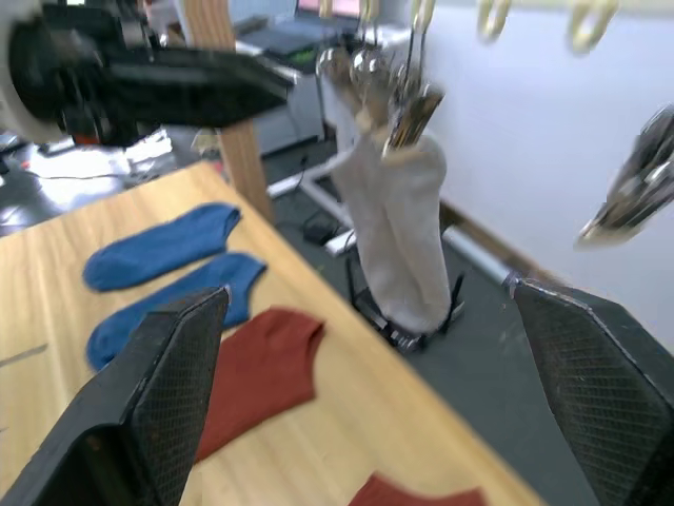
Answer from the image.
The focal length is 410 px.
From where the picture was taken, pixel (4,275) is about 18.2 inches away.
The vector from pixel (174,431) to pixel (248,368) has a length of 11.4 inches.
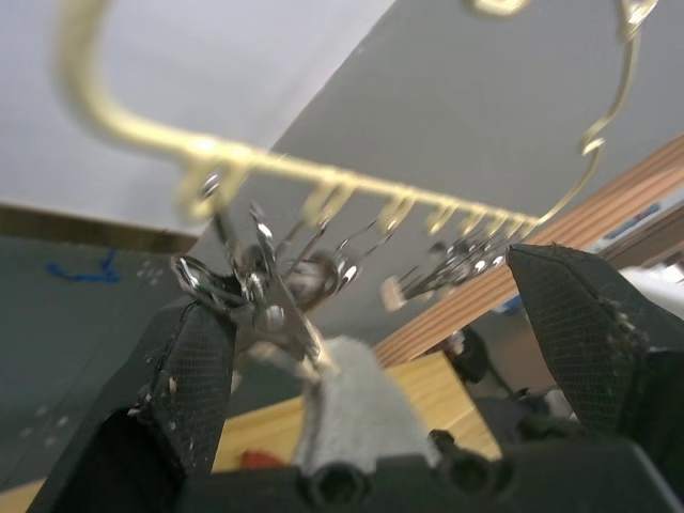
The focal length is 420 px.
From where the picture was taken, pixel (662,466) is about 2.5 inches away.
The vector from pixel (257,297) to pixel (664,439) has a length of 3.1 inches.
